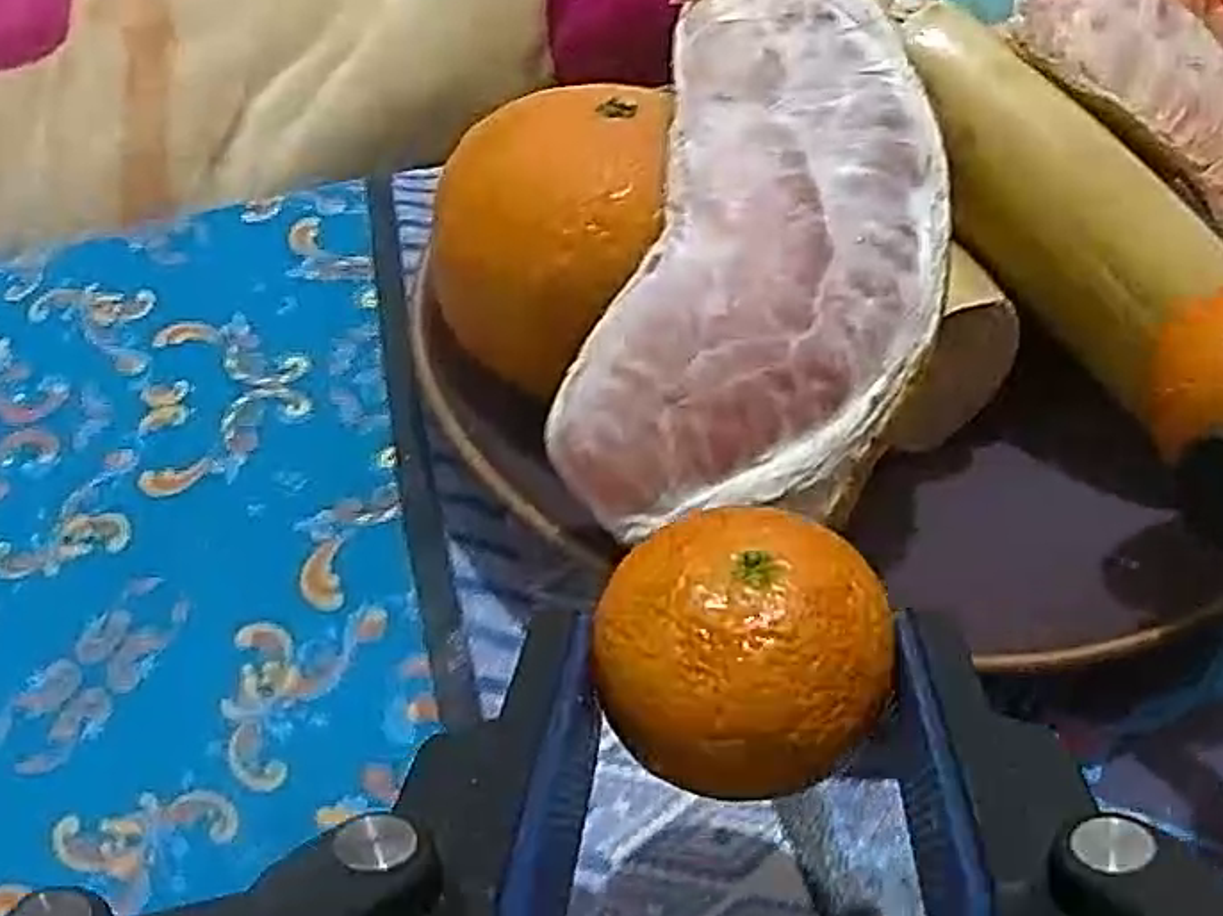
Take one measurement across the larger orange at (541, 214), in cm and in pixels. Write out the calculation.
Physical span ~ 5.5 cm
Edges: (457, 341), (627, 86)
Span in pixels = sqrt((627 - 457)**2 + (341 - 86)**2) = 306 px
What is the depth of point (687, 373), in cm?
15.6
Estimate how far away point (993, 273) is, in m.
0.21
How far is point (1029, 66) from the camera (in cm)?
20.8
